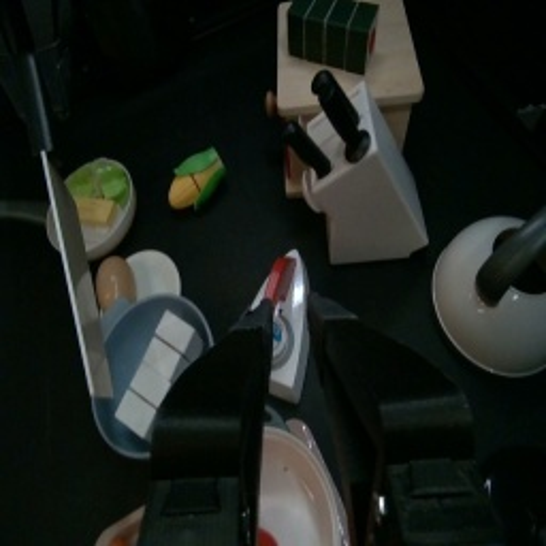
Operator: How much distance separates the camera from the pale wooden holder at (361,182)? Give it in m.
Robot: That's 0.299 metres.
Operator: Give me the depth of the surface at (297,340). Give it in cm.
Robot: Around 33.4 centimetres.
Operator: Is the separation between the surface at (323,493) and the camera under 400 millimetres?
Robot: Yep.
